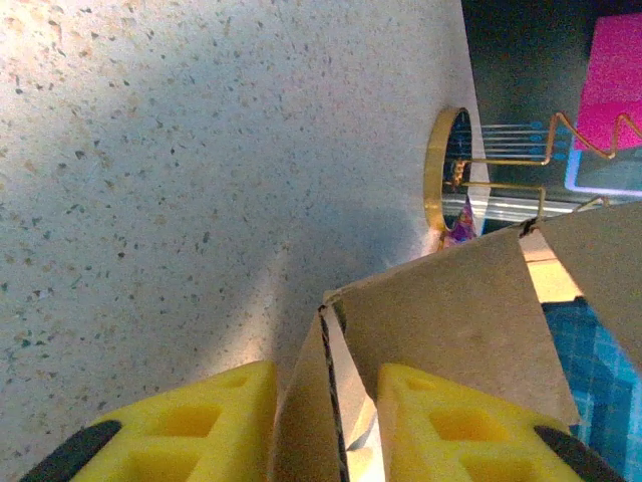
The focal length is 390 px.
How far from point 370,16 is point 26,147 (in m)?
0.25

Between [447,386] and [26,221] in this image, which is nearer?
[447,386]

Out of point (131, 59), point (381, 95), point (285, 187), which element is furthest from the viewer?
point (381, 95)

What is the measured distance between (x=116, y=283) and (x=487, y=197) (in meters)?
0.82

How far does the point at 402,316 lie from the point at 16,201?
0.12 metres

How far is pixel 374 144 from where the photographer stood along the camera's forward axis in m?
0.32

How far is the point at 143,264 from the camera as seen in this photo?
0.15 metres

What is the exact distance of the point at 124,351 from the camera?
152 millimetres

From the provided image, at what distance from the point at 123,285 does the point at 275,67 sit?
5.15 inches

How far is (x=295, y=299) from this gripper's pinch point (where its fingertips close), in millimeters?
158

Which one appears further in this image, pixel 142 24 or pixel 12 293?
pixel 142 24

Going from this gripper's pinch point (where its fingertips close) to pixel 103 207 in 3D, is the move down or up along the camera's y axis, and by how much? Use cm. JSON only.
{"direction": "up", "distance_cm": 4.6}

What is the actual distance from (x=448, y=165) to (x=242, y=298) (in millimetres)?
334

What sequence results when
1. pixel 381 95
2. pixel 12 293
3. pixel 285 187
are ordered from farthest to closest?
pixel 381 95, pixel 285 187, pixel 12 293

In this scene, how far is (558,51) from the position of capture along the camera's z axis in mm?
495

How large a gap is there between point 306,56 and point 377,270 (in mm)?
201

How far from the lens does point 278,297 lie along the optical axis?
0.770ft

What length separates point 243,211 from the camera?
7.80 inches

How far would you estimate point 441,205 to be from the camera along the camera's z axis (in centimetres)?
45.1

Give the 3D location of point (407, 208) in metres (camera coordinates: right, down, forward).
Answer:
(0.091, -0.033, 0.408)

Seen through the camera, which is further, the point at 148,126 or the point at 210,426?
the point at 148,126

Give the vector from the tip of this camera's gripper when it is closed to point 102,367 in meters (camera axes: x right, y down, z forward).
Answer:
(-0.083, 0.013, 0.051)

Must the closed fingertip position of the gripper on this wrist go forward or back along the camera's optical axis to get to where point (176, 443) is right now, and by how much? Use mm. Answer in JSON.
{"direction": "back", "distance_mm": 35}

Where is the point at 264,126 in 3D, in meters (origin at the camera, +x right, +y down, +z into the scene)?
(-0.029, -0.059, 0.202)

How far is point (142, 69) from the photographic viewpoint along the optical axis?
0.463 ft

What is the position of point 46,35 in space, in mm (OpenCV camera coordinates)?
(-81, -61, 115)

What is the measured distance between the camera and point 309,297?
0.873 ft
